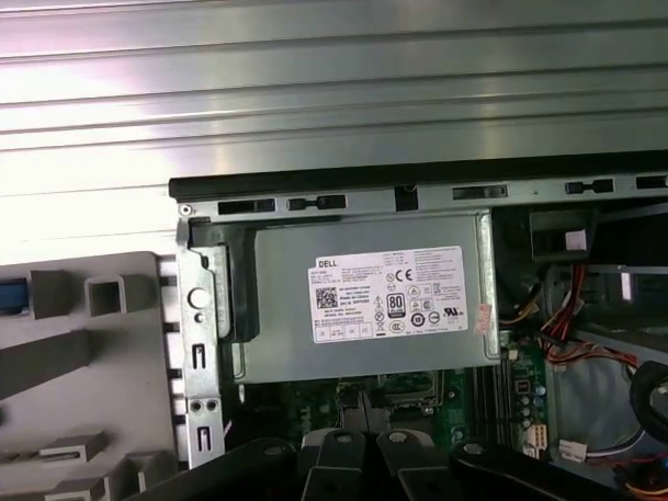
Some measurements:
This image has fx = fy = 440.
closer one? the point at (491, 91) / the point at (33, 343)
The point at (33, 343)

How far off is the point at (624, 54) from the point at (491, 91) (meters)?
0.123 m

How far is the point at (113, 239) from me, looking through this camera (meters)?
0.371 m

Estimate the distance from the camera to the point at (624, 54). [meters]
0.378 m

Where along the depth axis is the point at (196, 18), counting from the camera (meters)?
0.377 m

How far into the scene is the point at (138, 255), counting from the camera (meters)?
0.366 m

